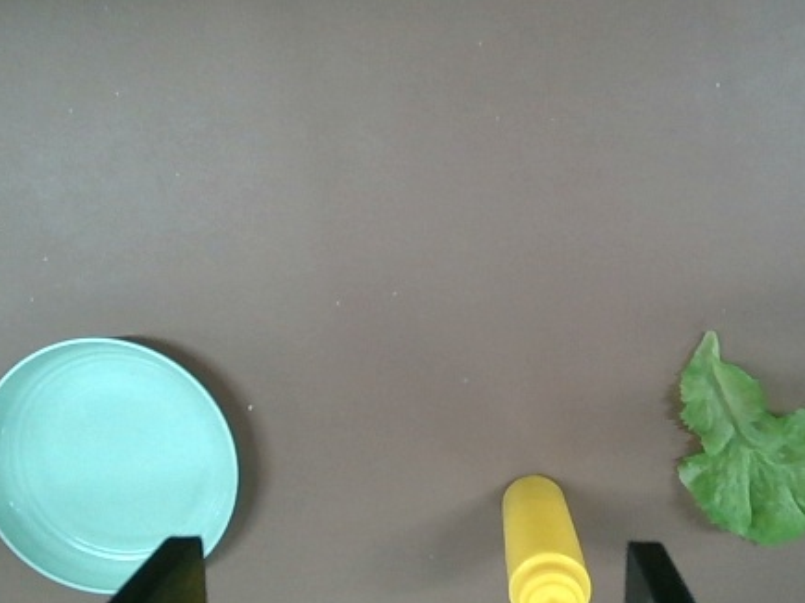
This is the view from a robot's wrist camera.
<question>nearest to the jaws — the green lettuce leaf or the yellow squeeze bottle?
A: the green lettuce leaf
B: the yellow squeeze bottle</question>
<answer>B</answer>
